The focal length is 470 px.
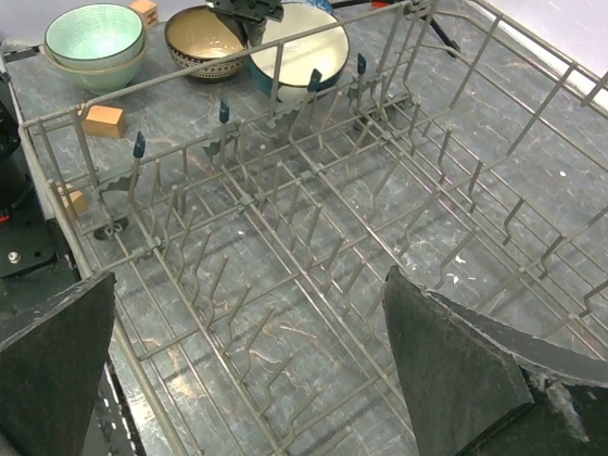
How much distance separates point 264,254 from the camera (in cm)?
47.1

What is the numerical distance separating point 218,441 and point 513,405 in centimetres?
33.8

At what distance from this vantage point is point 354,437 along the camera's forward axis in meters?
0.388

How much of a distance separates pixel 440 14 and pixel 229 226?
0.520 meters

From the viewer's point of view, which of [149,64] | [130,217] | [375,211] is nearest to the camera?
[130,217]

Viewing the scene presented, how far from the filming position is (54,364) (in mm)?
97

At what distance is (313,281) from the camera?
18.19 inches

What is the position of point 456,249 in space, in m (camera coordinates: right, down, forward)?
(0.155, 0.022, 0.502)

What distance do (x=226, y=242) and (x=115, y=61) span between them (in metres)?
0.240

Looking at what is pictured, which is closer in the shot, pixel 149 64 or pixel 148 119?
pixel 148 119

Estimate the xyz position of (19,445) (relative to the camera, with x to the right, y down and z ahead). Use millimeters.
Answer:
(-53, 41, 82)

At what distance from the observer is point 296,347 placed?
0.422 m

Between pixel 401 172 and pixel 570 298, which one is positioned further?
pixel 401 172

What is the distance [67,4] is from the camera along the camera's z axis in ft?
2.097

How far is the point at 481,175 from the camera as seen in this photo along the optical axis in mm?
578

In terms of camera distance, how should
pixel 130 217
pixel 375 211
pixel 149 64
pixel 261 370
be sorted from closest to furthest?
pixel 261 370
pixel 130 217
pixel 375 211
pixel 149 64

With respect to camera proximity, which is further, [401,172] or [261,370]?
[401,172]

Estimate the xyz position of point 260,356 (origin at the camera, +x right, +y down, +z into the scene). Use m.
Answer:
(-0.040, 0.114, 0.413)

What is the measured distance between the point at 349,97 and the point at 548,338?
1.164ft

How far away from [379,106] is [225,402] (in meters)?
0.402

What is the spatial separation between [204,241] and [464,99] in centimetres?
41.7

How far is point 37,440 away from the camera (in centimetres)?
8.9

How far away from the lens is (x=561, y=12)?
0.705m
